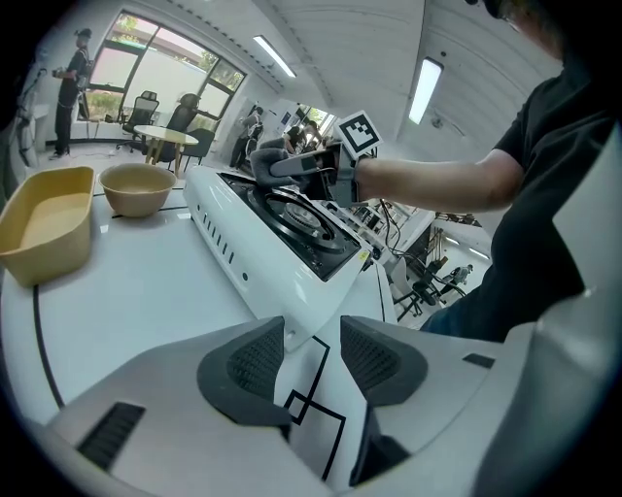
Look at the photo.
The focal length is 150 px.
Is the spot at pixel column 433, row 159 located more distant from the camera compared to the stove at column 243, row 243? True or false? true
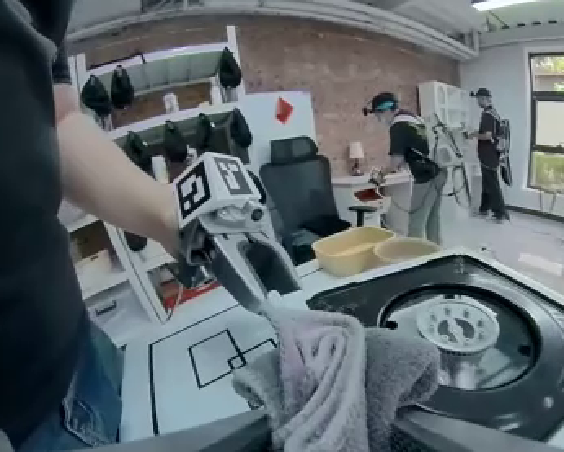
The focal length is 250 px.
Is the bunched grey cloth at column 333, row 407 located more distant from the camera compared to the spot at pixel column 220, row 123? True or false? false
